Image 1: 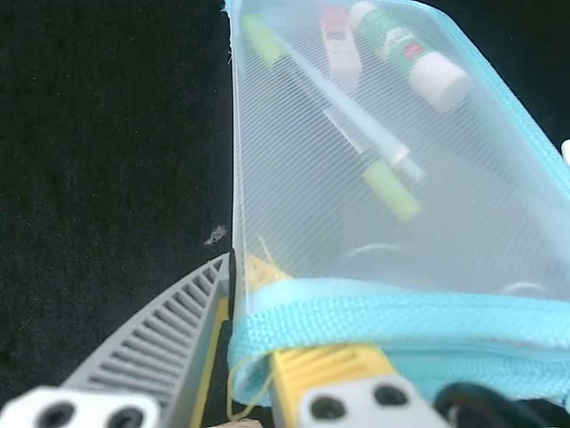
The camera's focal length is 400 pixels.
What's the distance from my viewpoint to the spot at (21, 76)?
22.8 centimetres.

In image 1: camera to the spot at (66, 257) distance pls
24.7 centimetres.

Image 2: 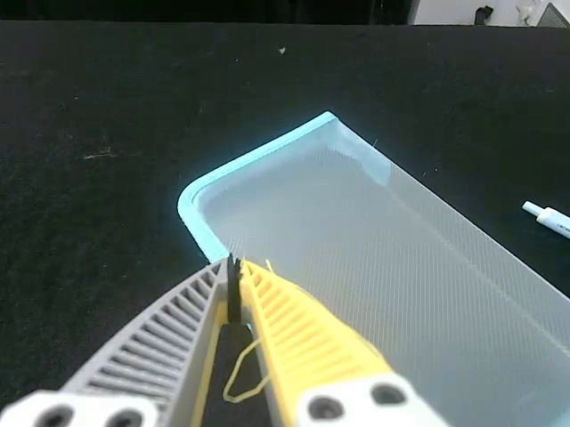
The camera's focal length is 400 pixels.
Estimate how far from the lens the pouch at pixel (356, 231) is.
22.9 centimetres.

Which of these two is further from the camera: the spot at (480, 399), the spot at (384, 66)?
The spot at (384, 66).

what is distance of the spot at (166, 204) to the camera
25.9 centimetres.

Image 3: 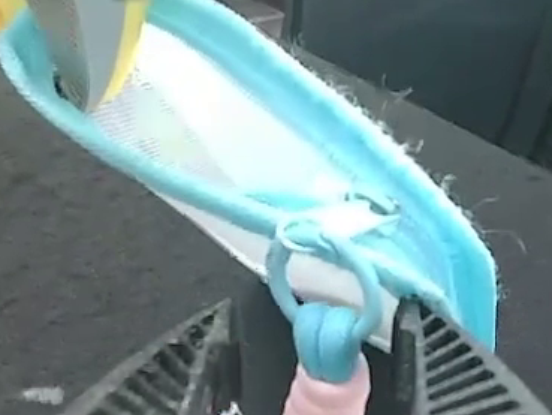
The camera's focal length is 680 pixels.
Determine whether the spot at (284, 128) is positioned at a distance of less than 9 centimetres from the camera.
Nope.

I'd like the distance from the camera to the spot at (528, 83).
68.4 centimetres.

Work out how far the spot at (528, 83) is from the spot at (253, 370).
51.5 centimetres.

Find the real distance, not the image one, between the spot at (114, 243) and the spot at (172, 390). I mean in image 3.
24.3 centimetres.

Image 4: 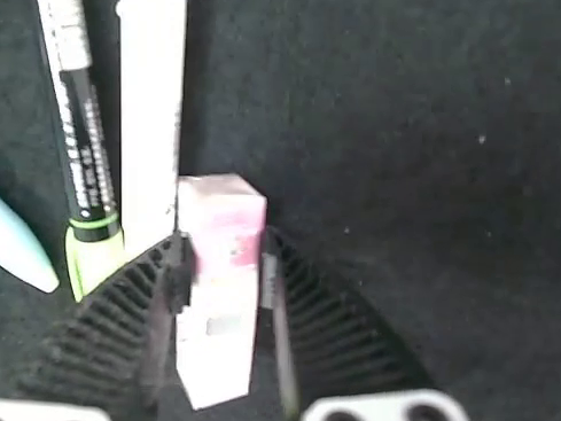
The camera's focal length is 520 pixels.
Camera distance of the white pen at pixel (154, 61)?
10.1 centimetres.

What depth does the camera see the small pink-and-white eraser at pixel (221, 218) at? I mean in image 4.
11.5 centimetres.

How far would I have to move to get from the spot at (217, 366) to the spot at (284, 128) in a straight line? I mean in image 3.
5.5 centimetres.

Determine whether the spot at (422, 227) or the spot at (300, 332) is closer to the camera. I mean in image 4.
The spot at (300, 332).

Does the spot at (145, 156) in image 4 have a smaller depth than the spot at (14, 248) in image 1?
Yep.

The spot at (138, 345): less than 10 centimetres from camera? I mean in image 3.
Nope.

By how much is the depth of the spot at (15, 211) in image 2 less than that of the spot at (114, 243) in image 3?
8.0 centimetres.

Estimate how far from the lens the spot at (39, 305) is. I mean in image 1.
25.0 centimetres.

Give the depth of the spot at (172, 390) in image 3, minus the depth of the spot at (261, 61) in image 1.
-11.4 centimetres.

